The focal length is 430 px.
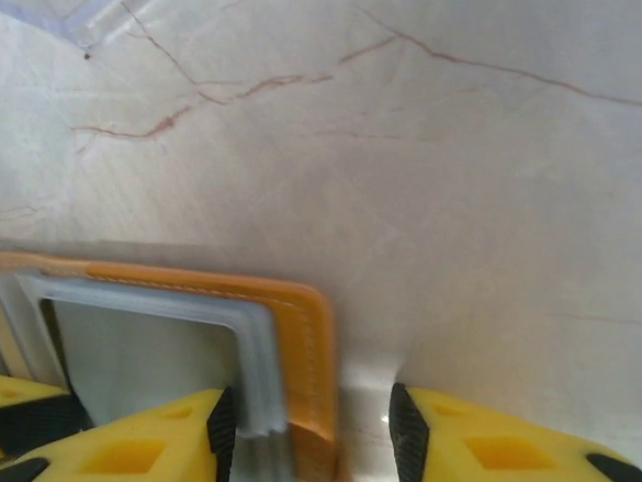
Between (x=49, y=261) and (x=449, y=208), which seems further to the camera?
(x=49, y=261)

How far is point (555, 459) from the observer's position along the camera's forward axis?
63 millimetres

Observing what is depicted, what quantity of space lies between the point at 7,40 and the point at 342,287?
3.33 inches

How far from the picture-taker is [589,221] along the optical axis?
0.230 ft

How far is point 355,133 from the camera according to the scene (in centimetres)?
7.4

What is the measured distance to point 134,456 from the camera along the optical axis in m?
0.07

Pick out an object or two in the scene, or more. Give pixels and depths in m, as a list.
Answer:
- marbled table (420, 148): 0.073 m

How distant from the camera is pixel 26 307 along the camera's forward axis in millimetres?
110

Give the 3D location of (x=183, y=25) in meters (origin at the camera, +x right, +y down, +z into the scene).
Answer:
(-0.024, -0.038, 0.075)

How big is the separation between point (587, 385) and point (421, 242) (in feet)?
0.14

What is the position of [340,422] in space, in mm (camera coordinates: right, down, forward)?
(5, 43, 102)

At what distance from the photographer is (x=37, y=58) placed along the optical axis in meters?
0.09

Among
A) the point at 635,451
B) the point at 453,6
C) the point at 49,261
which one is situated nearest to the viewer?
the point at 453,6

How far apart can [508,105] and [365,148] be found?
0.90 inches

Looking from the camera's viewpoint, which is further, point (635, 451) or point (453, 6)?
point (635, 451)

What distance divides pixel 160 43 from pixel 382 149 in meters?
0.04

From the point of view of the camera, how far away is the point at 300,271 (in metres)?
0.09

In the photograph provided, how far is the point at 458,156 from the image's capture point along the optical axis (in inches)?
2.81
